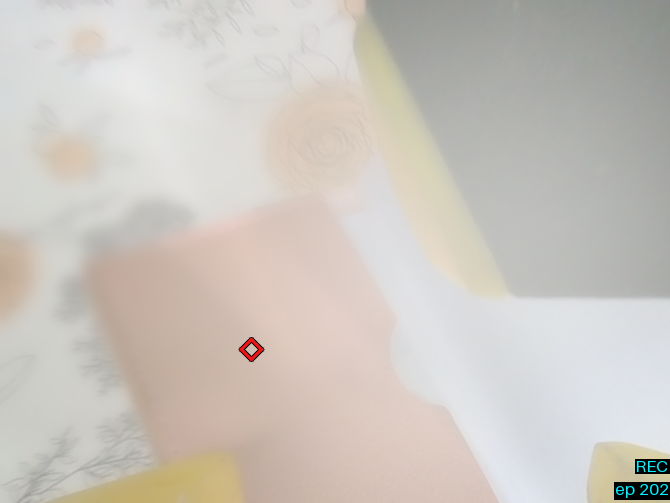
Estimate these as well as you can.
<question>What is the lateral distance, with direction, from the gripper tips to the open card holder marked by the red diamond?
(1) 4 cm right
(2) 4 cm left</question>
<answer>2</answer>
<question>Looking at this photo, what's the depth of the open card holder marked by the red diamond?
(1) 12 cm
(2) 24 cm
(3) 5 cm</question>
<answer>1</answer>
